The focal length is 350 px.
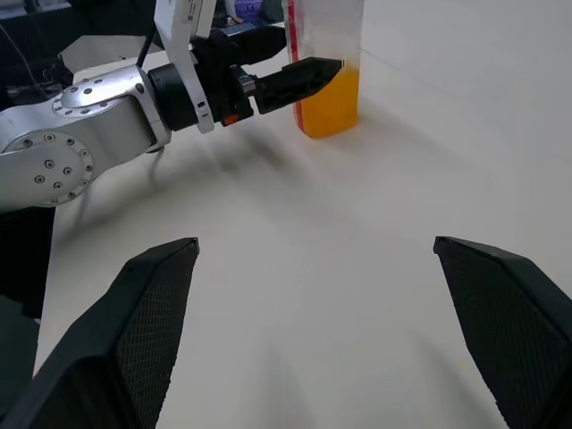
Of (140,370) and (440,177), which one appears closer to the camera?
(140,370)

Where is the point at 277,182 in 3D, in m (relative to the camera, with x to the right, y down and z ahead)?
(-0.003, -0.027, 0.287)

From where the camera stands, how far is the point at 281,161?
1.007 ft

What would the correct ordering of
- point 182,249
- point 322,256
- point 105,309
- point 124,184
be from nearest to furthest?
point 105,309, point 182,249, point 322,256, point 124,184

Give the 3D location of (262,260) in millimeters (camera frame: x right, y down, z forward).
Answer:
(-12, 29, 230)

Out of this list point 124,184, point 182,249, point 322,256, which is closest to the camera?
point 182,249

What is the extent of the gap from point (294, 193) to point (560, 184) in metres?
0.192

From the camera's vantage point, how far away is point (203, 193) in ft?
0.941

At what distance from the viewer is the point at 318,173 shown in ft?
0.950

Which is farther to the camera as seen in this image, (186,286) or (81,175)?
(81,175)

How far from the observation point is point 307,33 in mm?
260

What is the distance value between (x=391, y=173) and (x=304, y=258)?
0.357 ft

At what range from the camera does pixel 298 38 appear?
26.3 cm

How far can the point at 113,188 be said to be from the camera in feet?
1.004

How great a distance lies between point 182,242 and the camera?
0.096 m

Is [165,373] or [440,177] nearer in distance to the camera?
[165,373]

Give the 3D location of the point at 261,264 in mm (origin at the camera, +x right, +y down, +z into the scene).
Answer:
(-13, 31, 228)

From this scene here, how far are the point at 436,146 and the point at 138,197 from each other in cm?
25.5

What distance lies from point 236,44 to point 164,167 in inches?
4.89

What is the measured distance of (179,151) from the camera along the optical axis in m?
0.335

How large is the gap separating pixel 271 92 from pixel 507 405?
24.3cm

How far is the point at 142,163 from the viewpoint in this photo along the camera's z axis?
0.328m

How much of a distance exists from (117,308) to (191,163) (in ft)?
0.885
